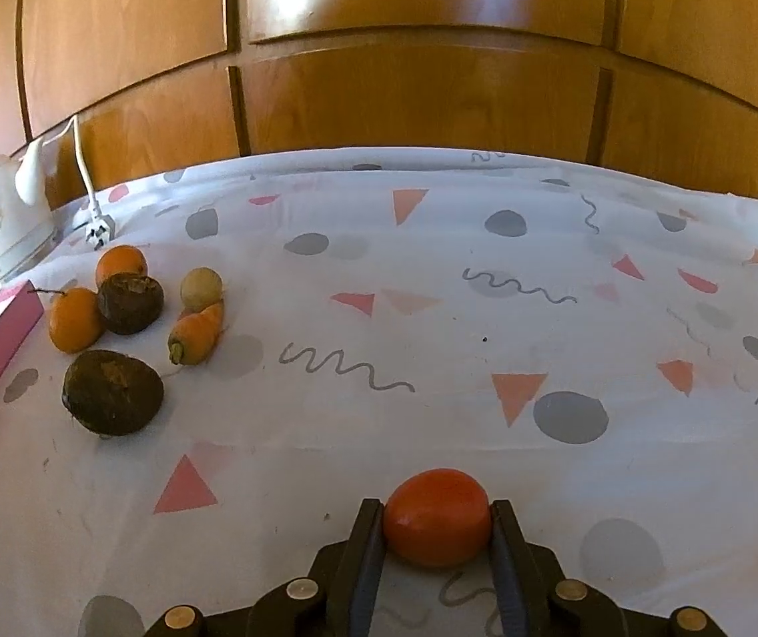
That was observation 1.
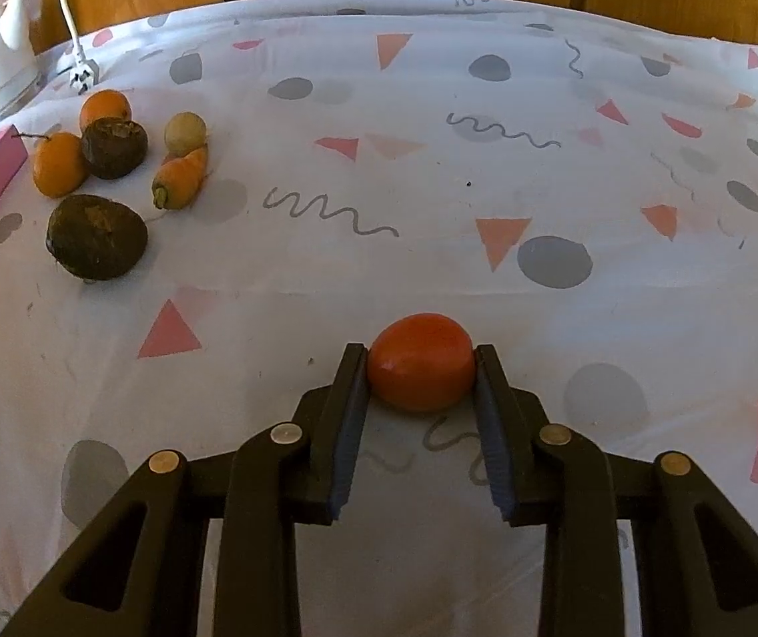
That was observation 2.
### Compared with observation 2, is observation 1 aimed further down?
no

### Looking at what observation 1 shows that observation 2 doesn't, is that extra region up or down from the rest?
up

